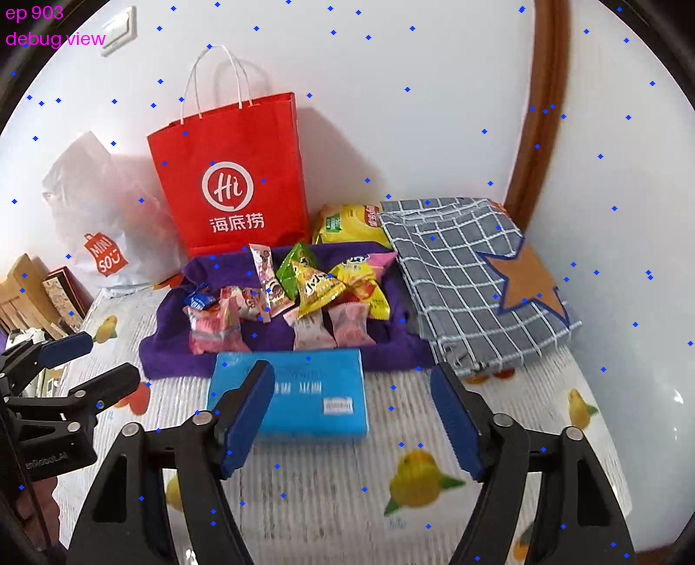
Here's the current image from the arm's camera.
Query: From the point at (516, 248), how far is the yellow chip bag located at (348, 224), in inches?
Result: 12 inches
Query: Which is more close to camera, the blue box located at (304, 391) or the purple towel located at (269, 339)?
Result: the blue box
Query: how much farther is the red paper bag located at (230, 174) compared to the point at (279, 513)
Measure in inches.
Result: 6 inches
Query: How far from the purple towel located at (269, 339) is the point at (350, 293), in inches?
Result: 5 inches
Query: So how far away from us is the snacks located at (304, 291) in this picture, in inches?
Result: 13 inches
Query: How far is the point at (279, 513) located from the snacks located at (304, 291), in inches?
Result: 10 inches
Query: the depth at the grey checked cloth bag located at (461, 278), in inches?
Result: 15 inches
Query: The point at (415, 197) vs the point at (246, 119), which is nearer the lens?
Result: the point at (246, 119)
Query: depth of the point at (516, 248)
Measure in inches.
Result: 16 inches
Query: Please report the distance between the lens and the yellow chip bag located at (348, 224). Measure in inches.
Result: 18 inches
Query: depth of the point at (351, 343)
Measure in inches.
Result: 12 inches
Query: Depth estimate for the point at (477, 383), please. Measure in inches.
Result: 11 inches
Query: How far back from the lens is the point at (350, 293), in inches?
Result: 14 inches
